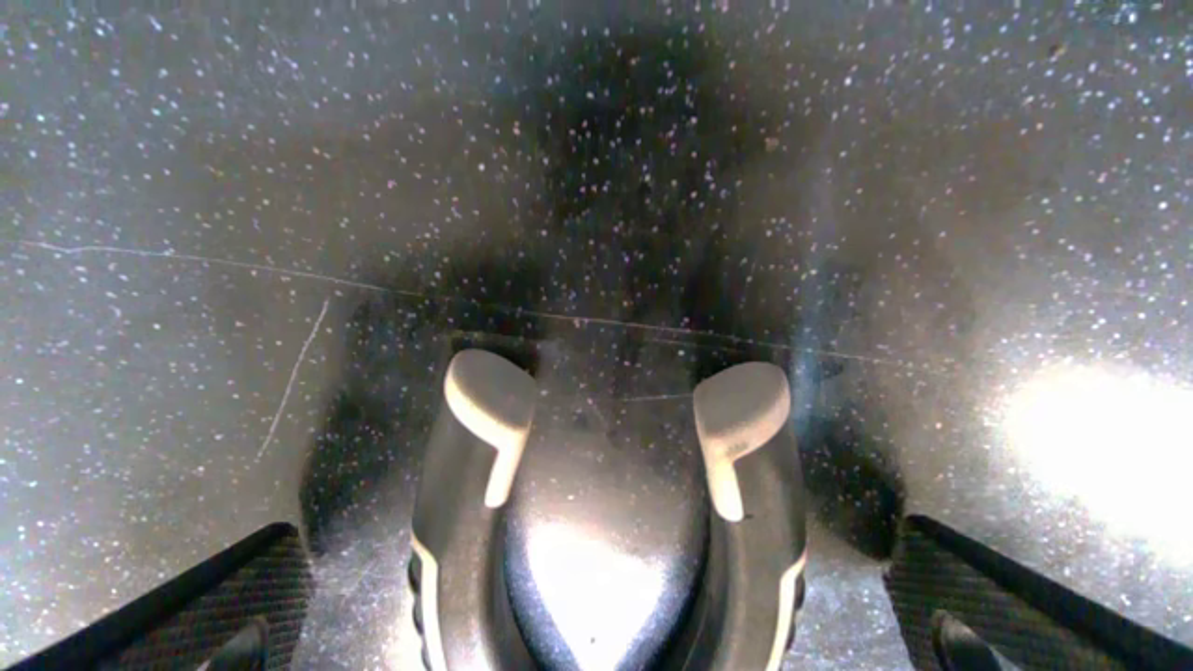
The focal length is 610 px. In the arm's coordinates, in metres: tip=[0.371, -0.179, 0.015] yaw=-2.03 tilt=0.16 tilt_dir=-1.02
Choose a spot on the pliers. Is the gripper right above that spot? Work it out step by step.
Pliers: at (466, 504)
Where the gripper would land: (584, 556)
Error right in the picture ≈ -0.014 m
Error up in the picture ≈ 0.022 m
Picture right, in the arm's axes = (cos(yaw), sin(yaw)) = (cos(-2.03), sin(-2.03)) = (-0.443, -0.896)
Picture up, in the arm's axes = (-sin(yaw), cos(yaw)) = (0.896, -0.443)
Move = error right × picture right + error up × picture up = -0.014 × (-0.443, -0.896) + 0.022 × (0.896, -0.443) = (0.026, 0.003) m
New position = tip + move = (0.371, -0.179) + (0.026, 0.003) = (0.397, -0.176) m
Distance to move = √(0.026² + 0.003²) = 0.026 m
Lined up (within 0.02 m)? 0.026 ≥ 0.02, so no
